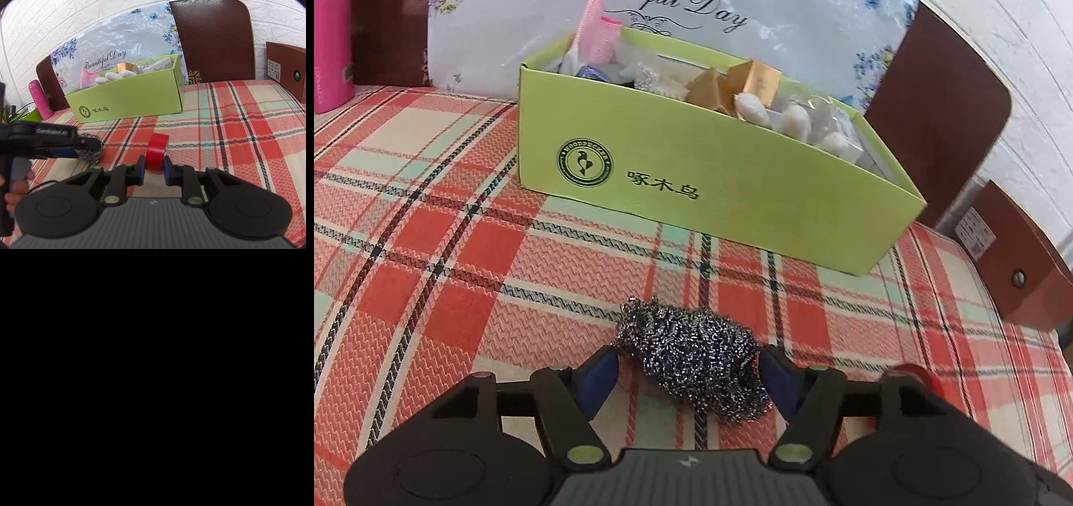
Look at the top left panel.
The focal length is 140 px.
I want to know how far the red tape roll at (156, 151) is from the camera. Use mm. 123 mm
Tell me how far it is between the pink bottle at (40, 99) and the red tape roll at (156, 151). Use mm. 649 mm
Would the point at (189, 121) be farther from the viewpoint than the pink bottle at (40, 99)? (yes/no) no
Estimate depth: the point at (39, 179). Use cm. 21.1 cm
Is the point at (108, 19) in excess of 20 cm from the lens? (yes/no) yes
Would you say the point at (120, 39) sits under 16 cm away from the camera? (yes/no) no
